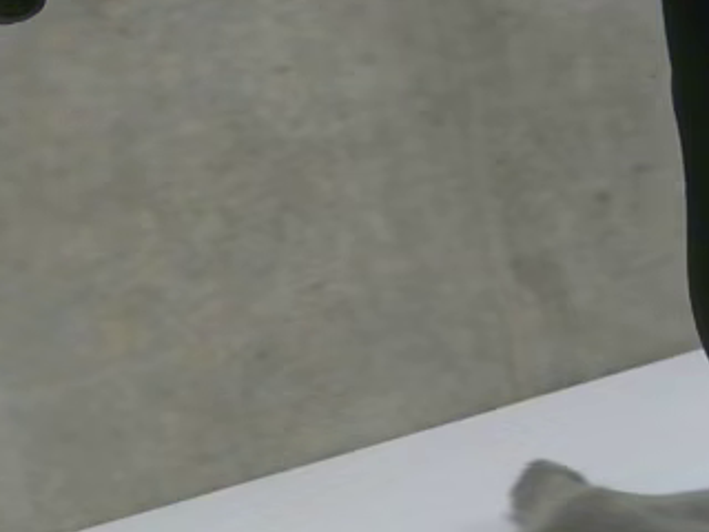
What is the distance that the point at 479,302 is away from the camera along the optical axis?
0.730m

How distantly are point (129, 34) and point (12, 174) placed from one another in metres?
0.139

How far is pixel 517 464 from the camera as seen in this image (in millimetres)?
669

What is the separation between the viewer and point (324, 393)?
2.384 ft

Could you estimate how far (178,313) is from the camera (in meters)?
0.697

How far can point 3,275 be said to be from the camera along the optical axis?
67.1cm

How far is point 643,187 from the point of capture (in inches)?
28.74

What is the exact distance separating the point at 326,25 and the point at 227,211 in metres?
0.165

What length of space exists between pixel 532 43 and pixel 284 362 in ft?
1.076

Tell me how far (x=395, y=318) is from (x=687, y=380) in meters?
0.249

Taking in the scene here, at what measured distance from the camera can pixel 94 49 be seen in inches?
25.53

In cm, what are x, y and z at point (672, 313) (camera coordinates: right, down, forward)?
(27.6, 4.1, 75.6)

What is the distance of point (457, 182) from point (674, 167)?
189mm

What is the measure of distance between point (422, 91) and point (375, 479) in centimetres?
30.9

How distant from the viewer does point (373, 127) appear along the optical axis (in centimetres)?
68.9

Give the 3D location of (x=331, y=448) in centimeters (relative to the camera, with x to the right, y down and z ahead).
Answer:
(-1.9, 15.2, 73.4)

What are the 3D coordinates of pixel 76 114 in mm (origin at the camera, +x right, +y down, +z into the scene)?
(-211, -116, 656)

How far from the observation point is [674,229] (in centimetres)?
74.3
